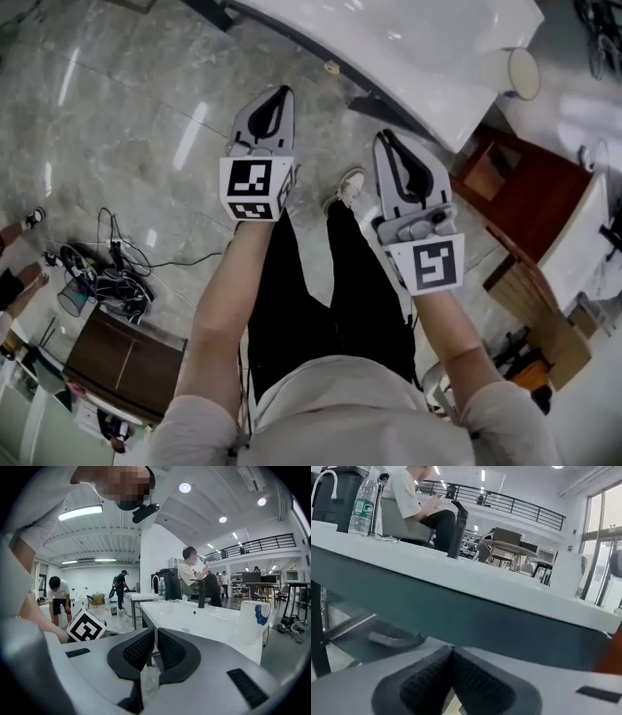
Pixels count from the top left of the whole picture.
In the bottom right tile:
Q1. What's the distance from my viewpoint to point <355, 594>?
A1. 0.19 meters.

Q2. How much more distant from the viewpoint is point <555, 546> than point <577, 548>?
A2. 1.21 meters.

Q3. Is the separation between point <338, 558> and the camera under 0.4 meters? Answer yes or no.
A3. Yes.

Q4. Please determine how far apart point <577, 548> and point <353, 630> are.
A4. 6.79 meters.

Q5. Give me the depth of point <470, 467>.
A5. 4.87 meters.

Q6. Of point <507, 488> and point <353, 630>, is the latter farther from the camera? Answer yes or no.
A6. No.

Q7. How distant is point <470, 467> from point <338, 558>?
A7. 7.12 meters.

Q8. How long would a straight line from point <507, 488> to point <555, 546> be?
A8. 3.49 meters.

